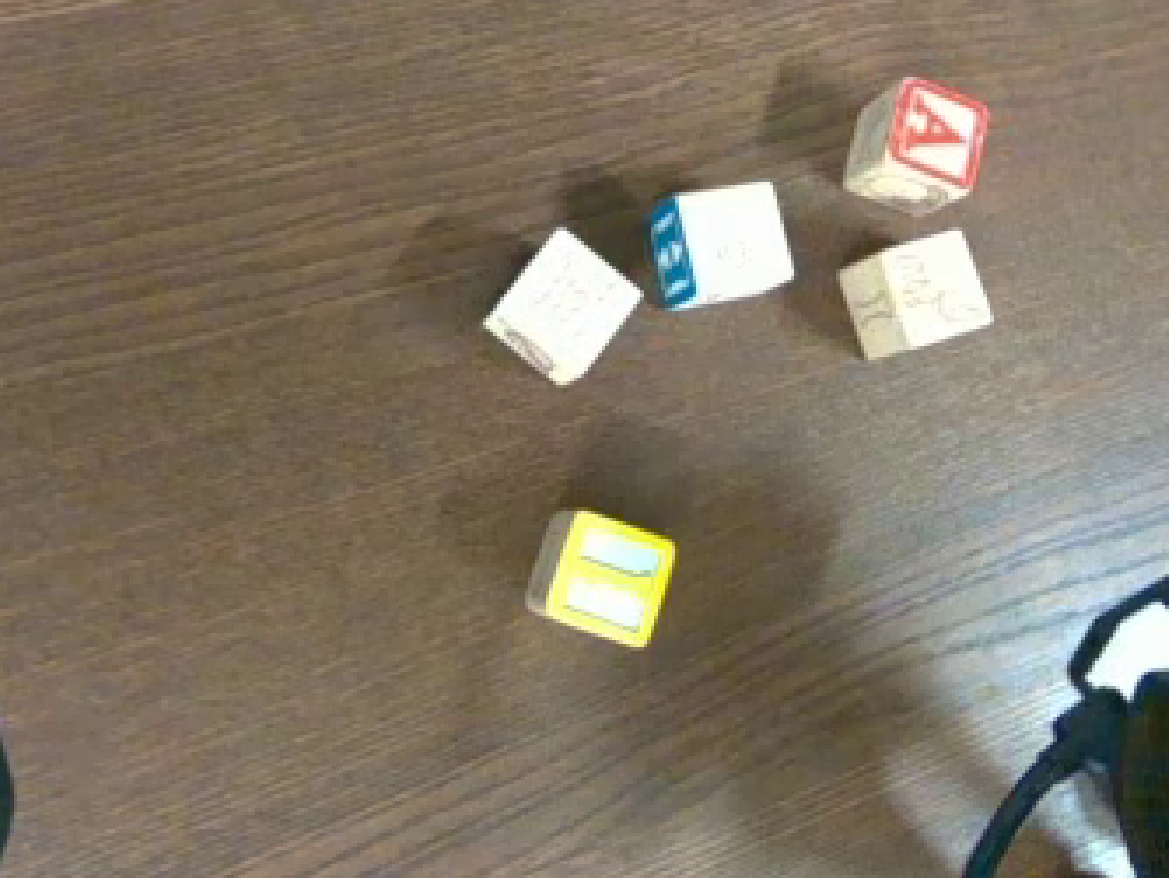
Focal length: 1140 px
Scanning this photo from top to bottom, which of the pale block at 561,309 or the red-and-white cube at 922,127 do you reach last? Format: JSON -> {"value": "the pale block"}
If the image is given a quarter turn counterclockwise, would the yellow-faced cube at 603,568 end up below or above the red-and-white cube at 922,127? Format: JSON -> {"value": "below"}
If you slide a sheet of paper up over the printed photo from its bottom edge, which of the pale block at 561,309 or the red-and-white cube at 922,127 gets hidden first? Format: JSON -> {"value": "the pale block"}
